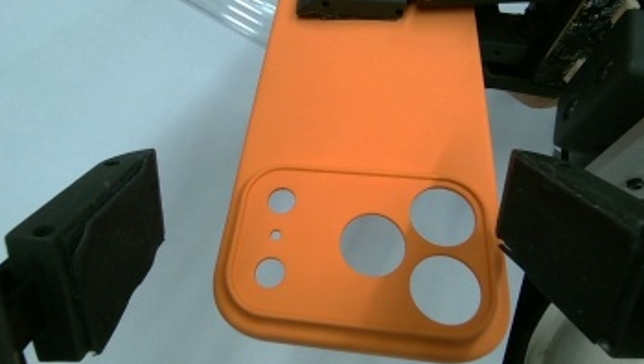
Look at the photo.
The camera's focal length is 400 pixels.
[request] How far back from the lens is the surface at 19,76 in centimetres? No need to be exact. Reply in plain English.
[reply] The surface at 19,76 sits about 25 centimeters away.
[request] Estimate the distance between the camera and the orange phone case near 366,177. (in centimetres) No need to be exact. Reply in plain English.
[reply] It's 11 centimeters away.
[request] How far away does the surface at 22,172 sit from the point where this was shot in centimetres? No need to be exact. Reply in plain English.
[reply] The depth is 23 centimeters.
[request] Taking 40 centimeters as the threshold, is the surface at 471,298 beyond it from the camera? Write 1 for yes and 0 for no.
[reply] 0
[request] From where this photo was taken, how far away is the surface at 602,61 in centimetres? No need to be exact. Reply in plain English.
[reply] I'd say 13 centimeters.
[request] Which of the two, the surface at 488,167 or the surface at 54,269, is further from the camera? Reply in plain English.
[reply] The surface at 488,167 is further away.
